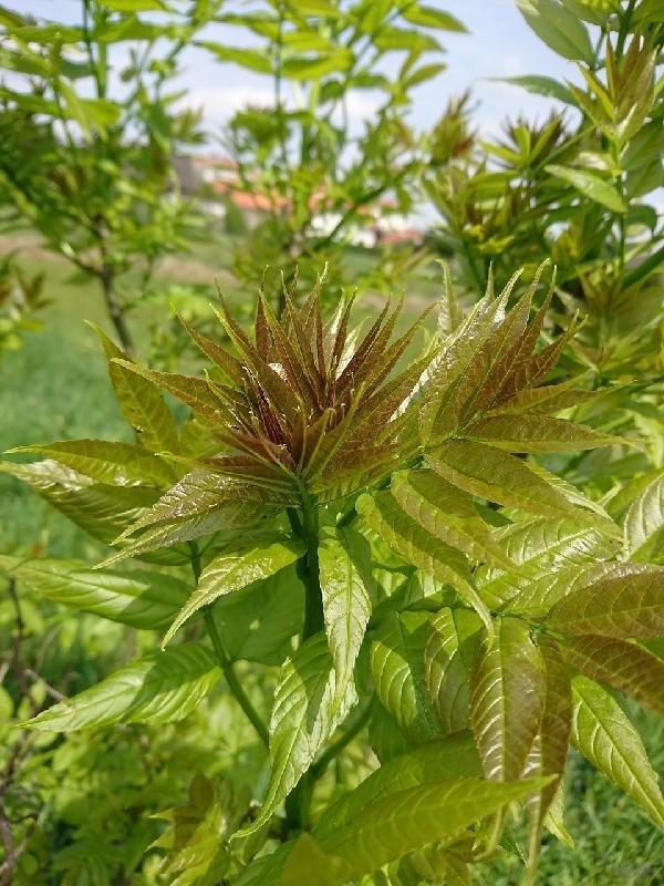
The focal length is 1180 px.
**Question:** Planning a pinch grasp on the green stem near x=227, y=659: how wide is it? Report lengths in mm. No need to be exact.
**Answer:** 4 millimetres

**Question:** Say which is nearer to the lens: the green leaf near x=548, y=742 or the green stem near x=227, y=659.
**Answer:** the green leaf

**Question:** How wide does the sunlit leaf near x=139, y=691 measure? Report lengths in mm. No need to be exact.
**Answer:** 24 millimetres

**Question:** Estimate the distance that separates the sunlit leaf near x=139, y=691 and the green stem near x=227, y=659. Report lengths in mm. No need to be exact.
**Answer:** 53 millimetres

